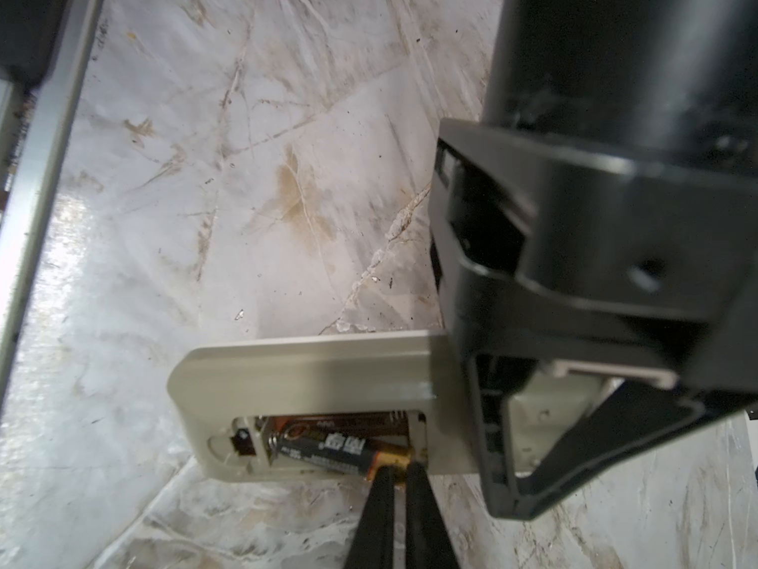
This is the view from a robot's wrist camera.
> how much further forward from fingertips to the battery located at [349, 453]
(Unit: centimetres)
0.8 cm
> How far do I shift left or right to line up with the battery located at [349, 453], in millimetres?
left: 14 mm
